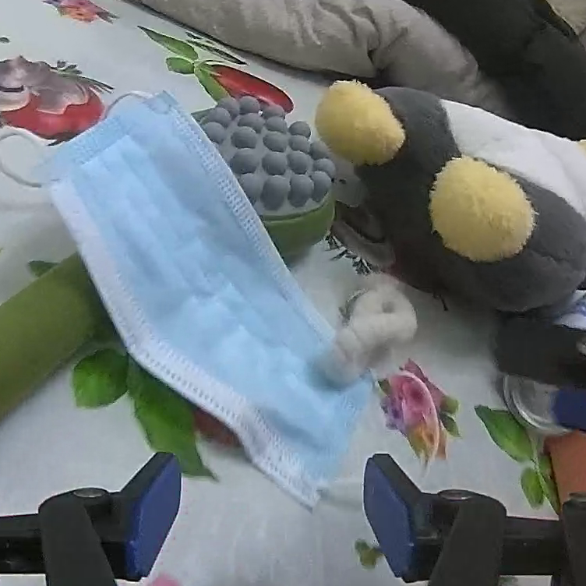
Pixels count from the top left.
Which way, right or left, should the small panda plush be shifted to be centred horizontally in the image?
Answer: Left
Compared with the blue face mask, is the small panda plush on the right or the left in the picture?
Answer: Right
